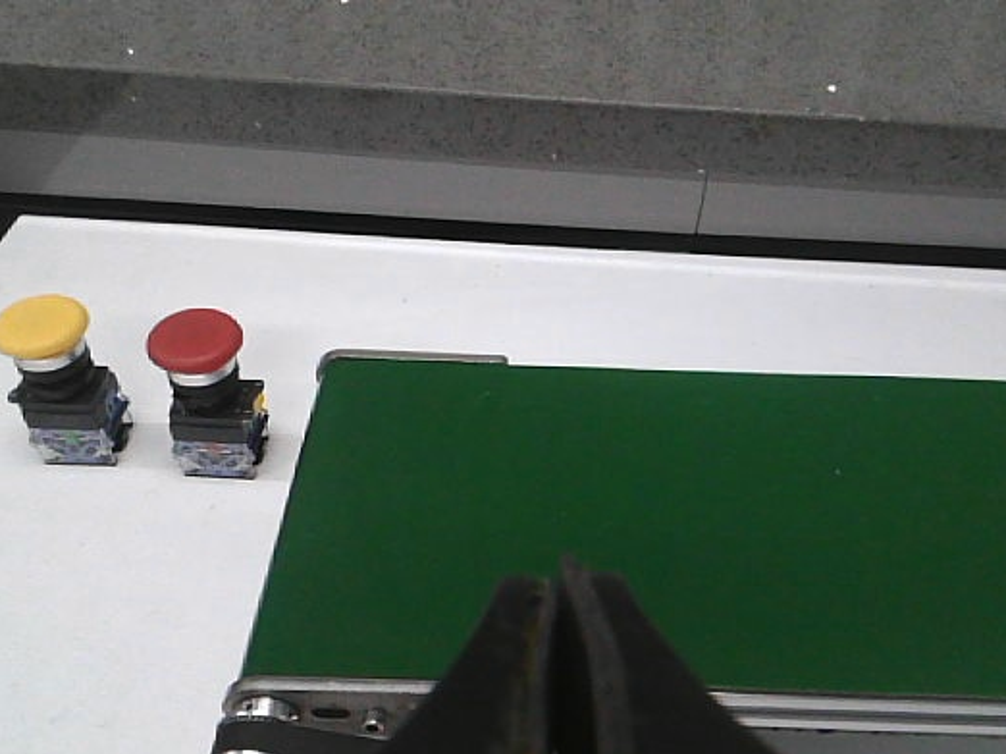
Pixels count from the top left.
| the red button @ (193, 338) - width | 1.5 inches |
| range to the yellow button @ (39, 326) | 15.7 inches |
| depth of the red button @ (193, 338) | 15.8 inches |
